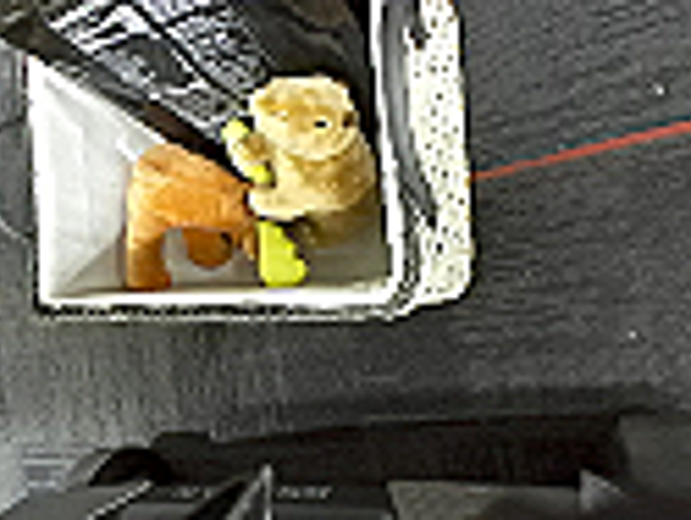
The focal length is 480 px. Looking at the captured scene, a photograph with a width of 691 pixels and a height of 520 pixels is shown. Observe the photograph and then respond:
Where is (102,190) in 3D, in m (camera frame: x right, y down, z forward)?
(-0.262, -0.074, 0.524)

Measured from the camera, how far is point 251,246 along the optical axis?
0.460 m

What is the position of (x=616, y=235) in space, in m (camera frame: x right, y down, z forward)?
(0.234, -0.021, 0.413)

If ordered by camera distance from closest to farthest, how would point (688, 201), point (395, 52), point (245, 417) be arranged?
1. point (395, 52)
2. point (688, 201)
3. point (245, 417)

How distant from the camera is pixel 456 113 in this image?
442mm

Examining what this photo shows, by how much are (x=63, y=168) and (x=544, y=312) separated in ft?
1.608

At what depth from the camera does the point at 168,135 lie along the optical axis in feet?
1.608

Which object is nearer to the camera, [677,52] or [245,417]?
[677,52]

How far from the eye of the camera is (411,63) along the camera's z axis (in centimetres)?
35.8

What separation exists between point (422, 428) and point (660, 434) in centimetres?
21.8

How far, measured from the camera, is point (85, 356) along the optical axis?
2.294 feet

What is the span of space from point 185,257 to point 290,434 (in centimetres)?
23.5

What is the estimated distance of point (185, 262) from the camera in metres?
0.544

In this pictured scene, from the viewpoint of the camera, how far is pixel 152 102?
1.407 ft

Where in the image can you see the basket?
[433,168]

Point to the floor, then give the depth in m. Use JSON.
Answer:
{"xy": [649, 262], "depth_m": 0.403}

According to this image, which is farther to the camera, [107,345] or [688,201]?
[107,345]

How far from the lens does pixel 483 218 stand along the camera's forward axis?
46.1 centimetres

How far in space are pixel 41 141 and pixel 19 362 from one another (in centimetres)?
45.9
